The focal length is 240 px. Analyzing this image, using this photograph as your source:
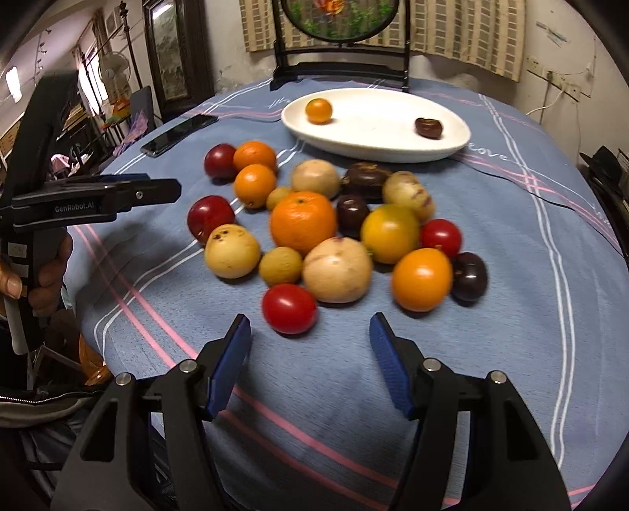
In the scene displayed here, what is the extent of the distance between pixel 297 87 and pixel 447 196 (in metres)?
0.499

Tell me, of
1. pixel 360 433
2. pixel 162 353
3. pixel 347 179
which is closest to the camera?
pixel 360 433

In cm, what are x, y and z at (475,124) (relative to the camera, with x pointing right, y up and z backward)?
(29.8, 23.8, -31.3)

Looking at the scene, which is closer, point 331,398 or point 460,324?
point 331,398

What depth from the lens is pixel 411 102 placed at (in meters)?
0.324

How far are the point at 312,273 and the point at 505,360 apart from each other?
0.136 m

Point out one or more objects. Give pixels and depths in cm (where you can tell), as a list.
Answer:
- small orange fruit (318, 111): 29.2 cm
- red tomato (289, 309): 12.0 cm
- white oval plate (451, 145)
- dark brown fruit (428, 128): 25.8 cm
- black phone (179, 134): 36.6 cm

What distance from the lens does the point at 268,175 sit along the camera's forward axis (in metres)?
0.195

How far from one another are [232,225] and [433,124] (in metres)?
0.284

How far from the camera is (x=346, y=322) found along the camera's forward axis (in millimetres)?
135

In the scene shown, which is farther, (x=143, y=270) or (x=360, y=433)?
(x=143, y=270)

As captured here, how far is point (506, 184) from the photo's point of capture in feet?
0.673

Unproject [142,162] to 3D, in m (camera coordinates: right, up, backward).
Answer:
(-0.300, 0.168, -0.330)

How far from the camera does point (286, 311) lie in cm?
12.0

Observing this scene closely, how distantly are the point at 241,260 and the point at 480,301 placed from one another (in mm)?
160

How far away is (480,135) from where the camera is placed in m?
0.286

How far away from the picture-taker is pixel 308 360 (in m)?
0.121

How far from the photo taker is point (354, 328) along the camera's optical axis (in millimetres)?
132
